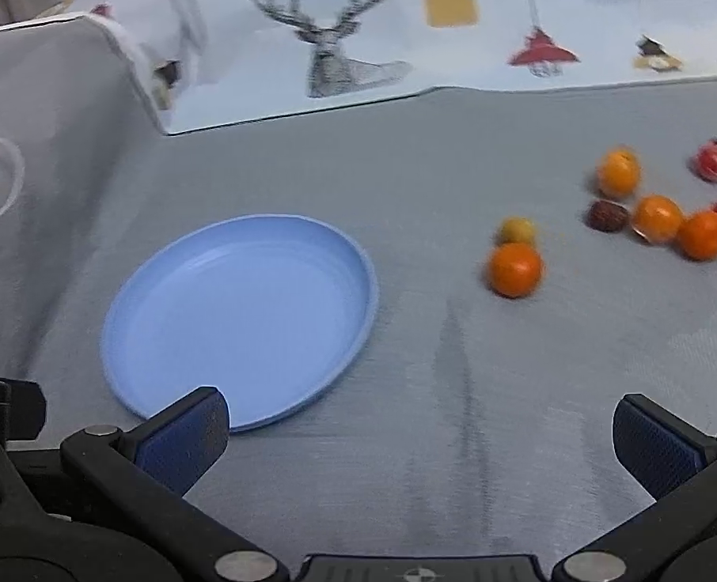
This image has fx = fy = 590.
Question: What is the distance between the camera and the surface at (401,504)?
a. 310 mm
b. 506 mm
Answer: a.

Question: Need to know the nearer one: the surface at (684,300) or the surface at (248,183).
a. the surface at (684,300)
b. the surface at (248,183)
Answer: a.

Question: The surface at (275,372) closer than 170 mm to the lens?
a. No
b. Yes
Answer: a.

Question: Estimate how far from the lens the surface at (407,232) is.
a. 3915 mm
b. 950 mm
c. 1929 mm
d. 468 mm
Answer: d.

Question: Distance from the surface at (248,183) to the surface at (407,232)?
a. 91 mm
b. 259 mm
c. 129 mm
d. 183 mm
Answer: d.

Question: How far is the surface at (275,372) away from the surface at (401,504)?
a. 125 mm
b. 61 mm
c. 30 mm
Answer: a.

